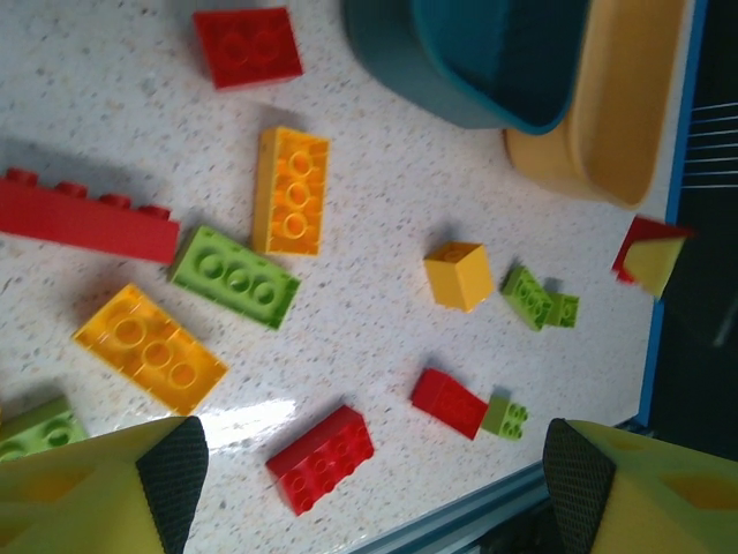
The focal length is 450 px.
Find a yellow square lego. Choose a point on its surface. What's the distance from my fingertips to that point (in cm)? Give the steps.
Where the fingertips would meet: at (375, 441), depth ≈ 9.3 cm
Yellow square lego: at (459, 276), depth ≈ 30.7 cm
Ahead = object depth - fingertip depth = 30.7 - 9.3 = 21.4 cm
Right of the fingertips ≈ 6.1 cm
Down from the fingertips ≈ -3.4 cm
Total distance = √(ahead² + right² + down²) = √(21.4² + 6.1² + (-3.4)²) = 22.5 cm
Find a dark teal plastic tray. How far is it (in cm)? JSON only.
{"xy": [488, 64], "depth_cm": 34.1}
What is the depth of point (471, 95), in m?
0.239
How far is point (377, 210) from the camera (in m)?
0.296
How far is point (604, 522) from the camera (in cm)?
7.1
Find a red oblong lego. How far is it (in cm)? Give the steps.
Pixel: (329, 453)
Edge pixels: (279, 492), (365, 428)
Span in the image = √((365 - 279)² + (492 - 428)²) = 107 px
Real span ≈ 6.2 cm
Depth = focal length × real span / span in the image = 450 × 6.2 / 107 = 26.1 cm
